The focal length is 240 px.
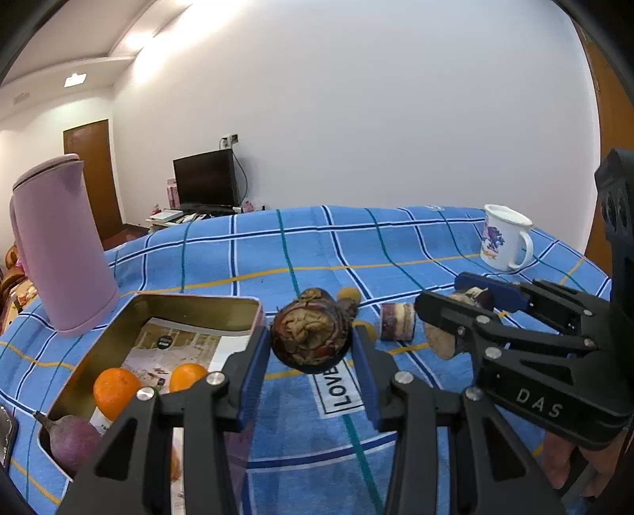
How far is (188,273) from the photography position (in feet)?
1.040

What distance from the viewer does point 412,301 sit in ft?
0.879

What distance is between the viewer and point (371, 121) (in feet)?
3.711

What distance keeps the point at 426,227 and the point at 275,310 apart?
0.307m

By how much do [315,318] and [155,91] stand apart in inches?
122.12

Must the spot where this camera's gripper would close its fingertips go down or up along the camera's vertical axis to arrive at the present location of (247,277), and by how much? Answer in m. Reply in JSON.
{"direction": "up", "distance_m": 0.026}

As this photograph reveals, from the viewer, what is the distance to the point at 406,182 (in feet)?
3.957

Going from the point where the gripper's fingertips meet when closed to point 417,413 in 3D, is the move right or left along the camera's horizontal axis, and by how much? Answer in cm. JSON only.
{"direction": "right", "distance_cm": 3.2}

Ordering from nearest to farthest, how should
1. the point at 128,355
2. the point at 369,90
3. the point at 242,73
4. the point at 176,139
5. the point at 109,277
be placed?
the point at 128,355
the point at 109,277
the point at 369,90
the point at 242,73
the point at 176,139

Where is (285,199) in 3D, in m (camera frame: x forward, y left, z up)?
(1.614, 0.174, 0.495)

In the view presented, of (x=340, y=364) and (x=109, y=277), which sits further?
(x=109, y=277)

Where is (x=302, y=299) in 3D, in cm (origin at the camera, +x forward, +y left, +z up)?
(12.8, 0.4, -1.5)

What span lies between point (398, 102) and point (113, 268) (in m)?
1.403

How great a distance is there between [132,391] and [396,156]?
1401mm

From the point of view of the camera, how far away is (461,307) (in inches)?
4.24

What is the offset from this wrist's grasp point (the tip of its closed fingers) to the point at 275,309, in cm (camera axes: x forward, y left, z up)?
(13.4, 3.9, -0.8)

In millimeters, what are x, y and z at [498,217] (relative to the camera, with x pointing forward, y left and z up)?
(300, -306, 87)

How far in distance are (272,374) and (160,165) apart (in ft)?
9.288

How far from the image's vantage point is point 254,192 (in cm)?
170.8

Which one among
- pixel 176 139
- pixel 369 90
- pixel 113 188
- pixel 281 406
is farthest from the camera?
pixel 113 188

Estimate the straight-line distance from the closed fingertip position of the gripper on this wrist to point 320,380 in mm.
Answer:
73

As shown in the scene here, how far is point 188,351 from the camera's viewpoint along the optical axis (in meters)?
0.204

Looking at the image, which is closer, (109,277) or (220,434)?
(220,434)

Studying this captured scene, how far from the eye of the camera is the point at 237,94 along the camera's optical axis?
1.387m

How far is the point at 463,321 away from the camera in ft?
0.334

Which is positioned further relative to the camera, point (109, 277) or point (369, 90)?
point (369, 90)

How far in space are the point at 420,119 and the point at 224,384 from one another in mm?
1398
